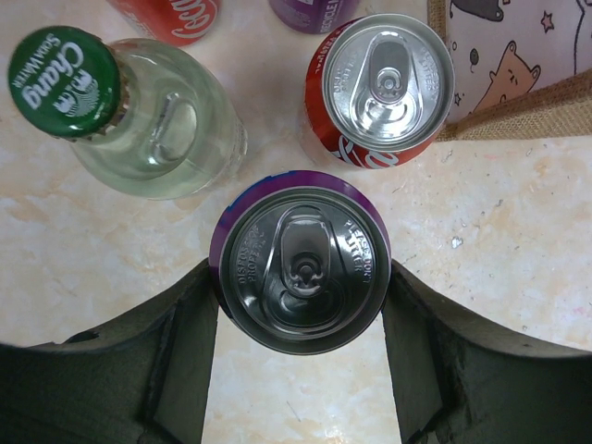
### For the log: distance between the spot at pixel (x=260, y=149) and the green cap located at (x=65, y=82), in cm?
Approximately 17.3 cm.

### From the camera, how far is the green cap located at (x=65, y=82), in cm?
Roughly 8.7 cm from the viewpoint.

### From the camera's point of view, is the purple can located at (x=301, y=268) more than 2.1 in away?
Yes.

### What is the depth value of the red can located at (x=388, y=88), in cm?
About 14.5 cm.

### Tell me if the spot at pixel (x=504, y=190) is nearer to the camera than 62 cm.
Yes.

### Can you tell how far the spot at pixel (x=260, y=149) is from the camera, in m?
Somewhere near 0.257 m.

